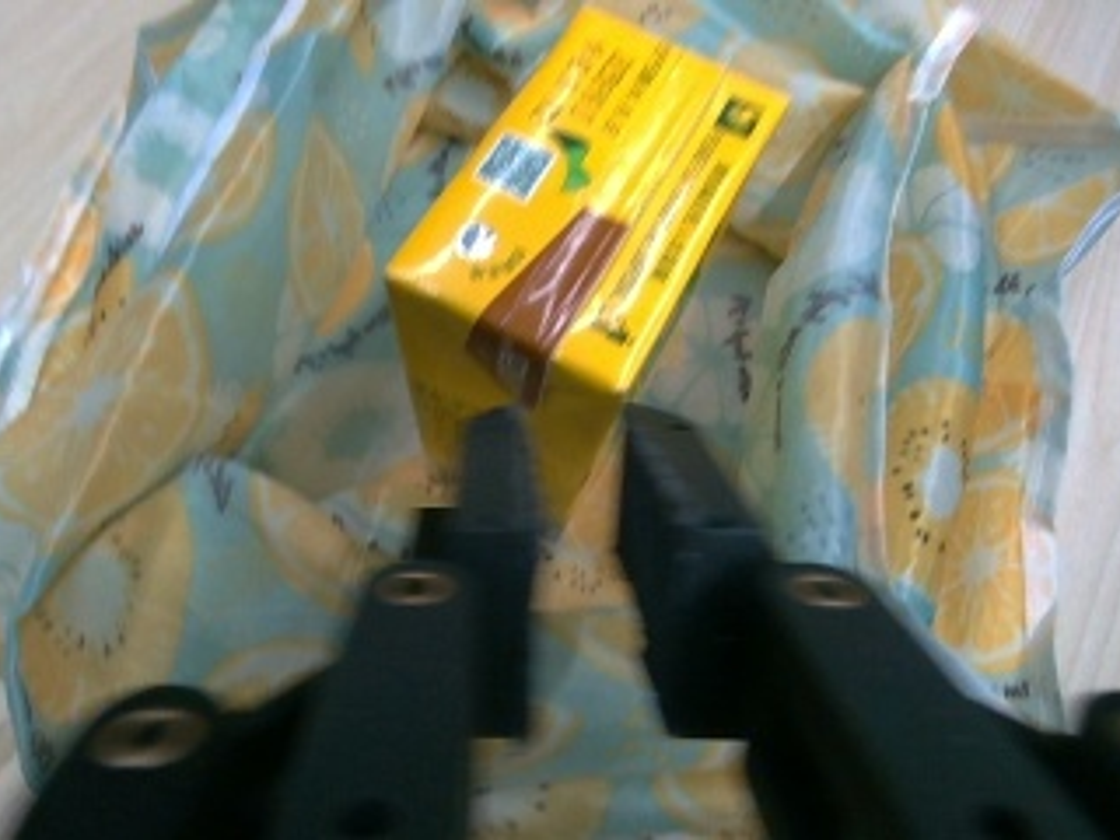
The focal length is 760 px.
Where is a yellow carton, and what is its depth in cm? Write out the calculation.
Position in the image: (589, 225)
Endpoints: (442, 195), (671, 317)
Apparent span = √((671 − 442)² + (317 − 195)²) = 259 px
True span ≈ 4.0 cm
Distance from the camera = focal length × true span / apparent span = 760 × 4.0 / 259 = 11.7 cm
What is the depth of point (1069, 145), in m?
0.201
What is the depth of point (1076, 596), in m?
0.203
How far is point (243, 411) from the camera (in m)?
0.158
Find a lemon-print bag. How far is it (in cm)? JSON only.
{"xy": [169, 421], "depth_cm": 13.6}
